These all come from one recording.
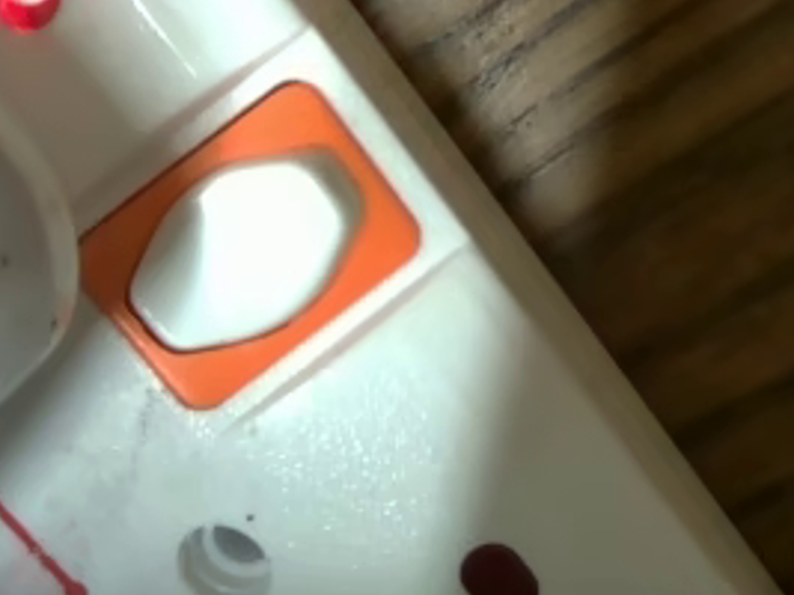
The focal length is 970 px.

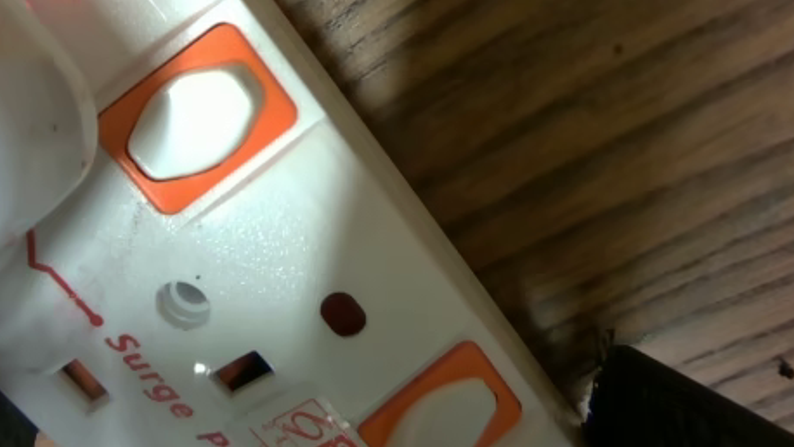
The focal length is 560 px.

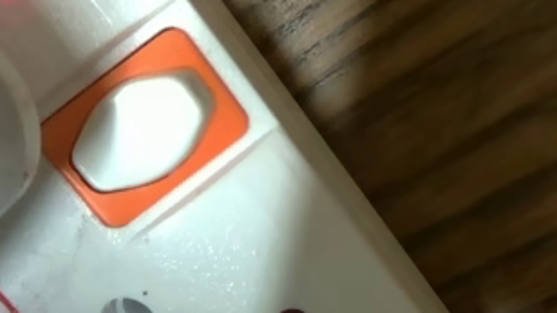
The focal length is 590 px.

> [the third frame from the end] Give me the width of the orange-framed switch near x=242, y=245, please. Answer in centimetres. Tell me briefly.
roughly 1.5 cm
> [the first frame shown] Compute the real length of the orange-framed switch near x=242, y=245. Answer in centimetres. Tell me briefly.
around 2.2 cm
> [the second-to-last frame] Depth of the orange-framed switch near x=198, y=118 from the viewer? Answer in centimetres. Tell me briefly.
The camera is 6.9 cm from the orange-framed switch near x=198, y=118.
